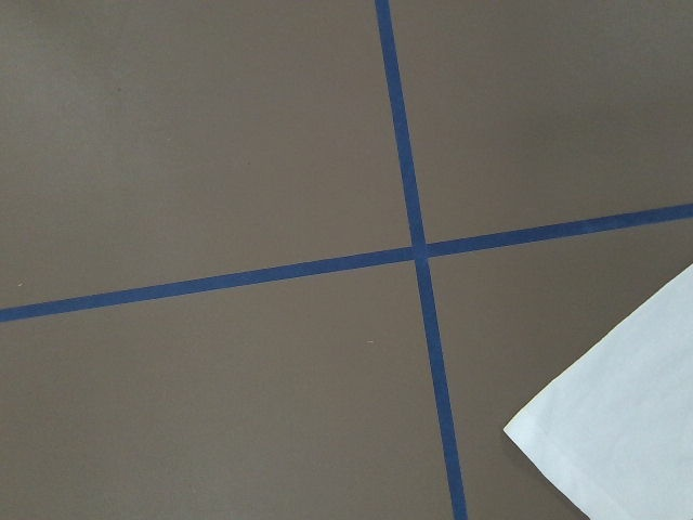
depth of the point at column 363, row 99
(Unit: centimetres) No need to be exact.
37
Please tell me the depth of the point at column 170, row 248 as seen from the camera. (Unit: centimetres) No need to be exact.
38
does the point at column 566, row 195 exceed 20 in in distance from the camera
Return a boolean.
False
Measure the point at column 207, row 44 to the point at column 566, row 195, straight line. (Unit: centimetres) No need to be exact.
29
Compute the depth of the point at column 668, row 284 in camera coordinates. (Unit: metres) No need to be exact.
0.35
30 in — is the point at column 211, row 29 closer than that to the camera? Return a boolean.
True
